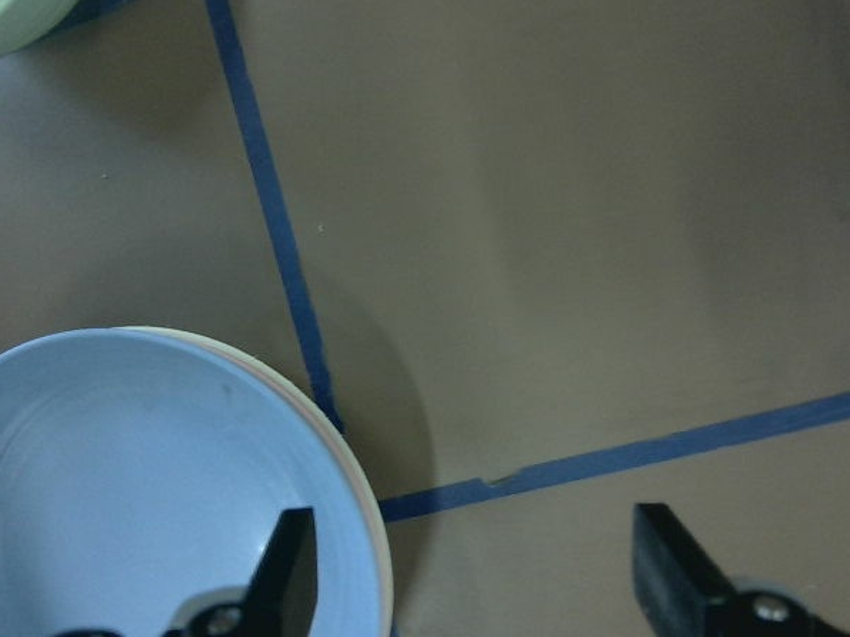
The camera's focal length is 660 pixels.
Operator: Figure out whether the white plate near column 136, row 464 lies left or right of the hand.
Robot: I'm going with left.
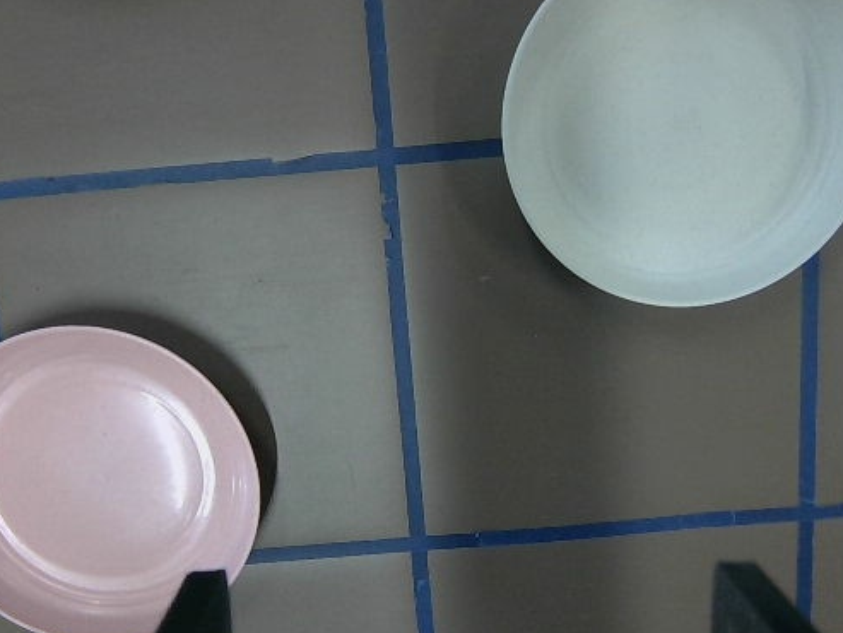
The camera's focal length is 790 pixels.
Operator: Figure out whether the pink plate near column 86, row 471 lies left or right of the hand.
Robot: I'm going with left.
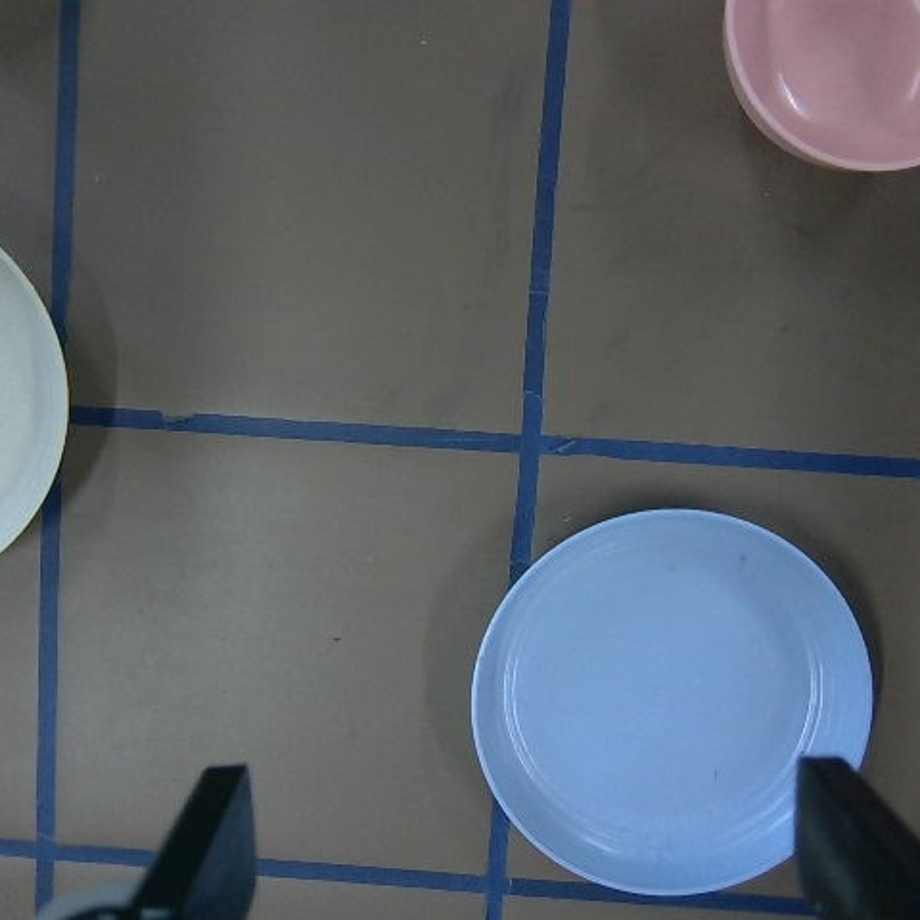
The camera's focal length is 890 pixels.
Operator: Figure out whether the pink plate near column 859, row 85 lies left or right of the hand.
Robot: I'm going with right.
